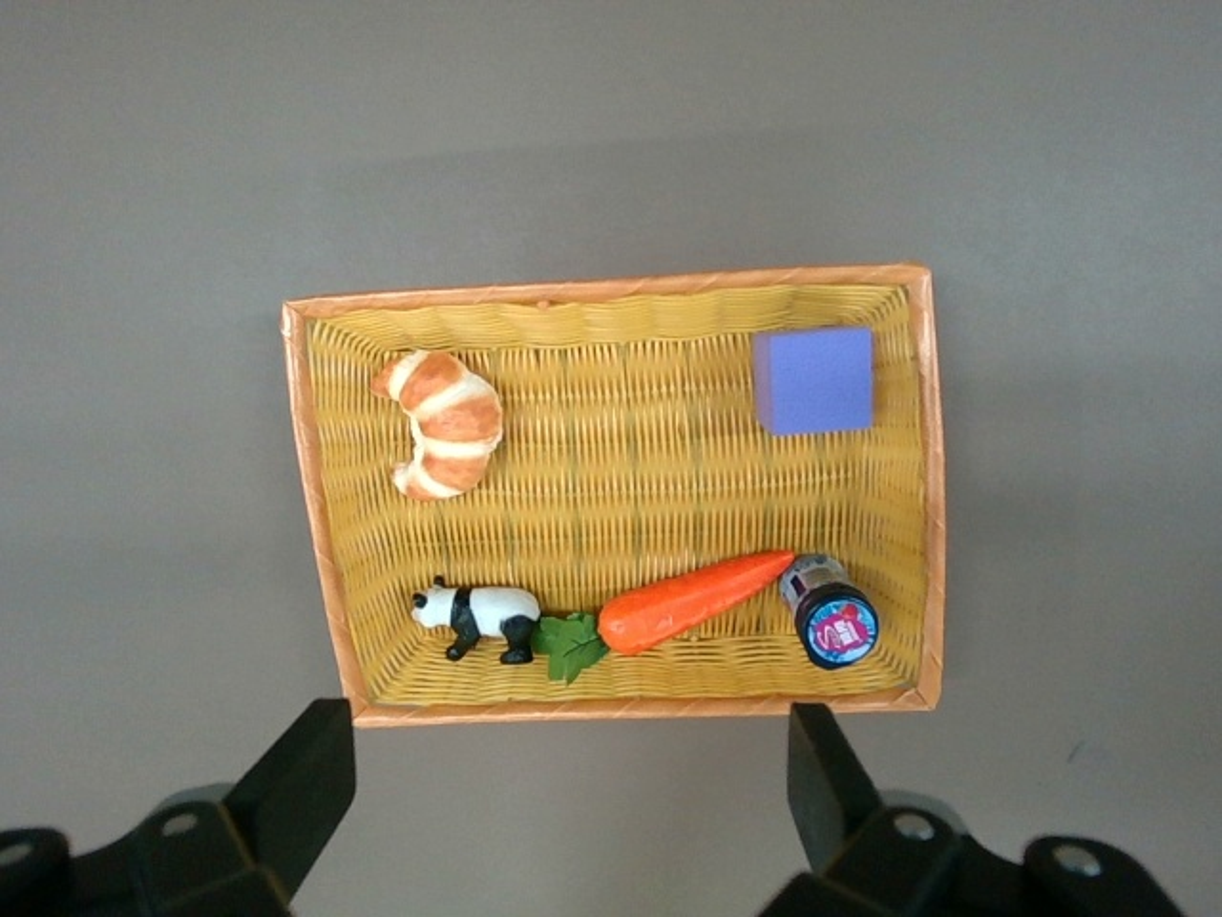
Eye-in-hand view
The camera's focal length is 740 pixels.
What does the flat tray at (x=631, y=461) measure across in centimeters?
27.8
What depth does the camera see the flat tray at (x=631, y=461) at in centimeters?
51.9
wondering how long the flat tray at (x=631, y=461) is
(in centimeters)
39.8
